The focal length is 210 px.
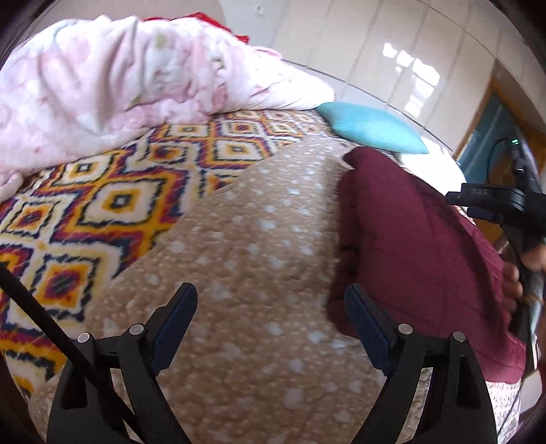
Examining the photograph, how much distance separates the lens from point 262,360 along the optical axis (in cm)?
13.4

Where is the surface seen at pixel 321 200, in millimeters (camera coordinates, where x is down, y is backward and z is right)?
(-41, -312, 76)

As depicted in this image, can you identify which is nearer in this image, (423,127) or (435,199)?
(435,199)

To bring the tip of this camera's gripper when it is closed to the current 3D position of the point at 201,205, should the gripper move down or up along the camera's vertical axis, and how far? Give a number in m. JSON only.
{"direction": "up", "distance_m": 0.060}

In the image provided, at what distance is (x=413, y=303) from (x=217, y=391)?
0.521 feet

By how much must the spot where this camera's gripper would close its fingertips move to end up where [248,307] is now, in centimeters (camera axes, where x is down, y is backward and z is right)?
(3.0, -3.1, -1.9)

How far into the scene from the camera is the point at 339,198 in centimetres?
33.4

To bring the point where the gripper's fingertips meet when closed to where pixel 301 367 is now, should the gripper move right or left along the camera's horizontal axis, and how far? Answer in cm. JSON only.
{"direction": "right", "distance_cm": 2.4}

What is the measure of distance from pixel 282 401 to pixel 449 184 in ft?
3.263

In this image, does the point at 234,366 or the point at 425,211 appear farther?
the point at 425,211

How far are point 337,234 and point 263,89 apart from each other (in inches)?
19.04

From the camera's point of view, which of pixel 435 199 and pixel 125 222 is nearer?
pixel 125 222

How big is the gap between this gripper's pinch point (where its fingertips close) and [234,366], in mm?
69

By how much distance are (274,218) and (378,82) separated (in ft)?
6.645

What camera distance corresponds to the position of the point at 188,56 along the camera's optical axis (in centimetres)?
30.0

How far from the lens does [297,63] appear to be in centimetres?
159.0

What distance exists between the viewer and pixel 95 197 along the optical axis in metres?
0.190

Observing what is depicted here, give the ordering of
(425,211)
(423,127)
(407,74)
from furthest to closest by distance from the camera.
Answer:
1. (423,127)
2. (407,74)
3. (425,211)

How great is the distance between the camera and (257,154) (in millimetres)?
377

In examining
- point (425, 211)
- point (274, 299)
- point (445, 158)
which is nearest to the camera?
point (274, 299)

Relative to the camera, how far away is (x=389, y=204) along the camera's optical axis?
209 mm

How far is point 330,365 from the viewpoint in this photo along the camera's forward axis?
144 mm

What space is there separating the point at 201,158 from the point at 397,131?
0.727m

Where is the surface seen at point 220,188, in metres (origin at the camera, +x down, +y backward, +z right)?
(-0.050, -0.258, -0.064)

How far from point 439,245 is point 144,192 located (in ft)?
1.164

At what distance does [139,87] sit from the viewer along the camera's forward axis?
0.880ft

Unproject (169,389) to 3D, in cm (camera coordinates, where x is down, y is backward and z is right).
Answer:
(10.8, -9.7, -6.8)
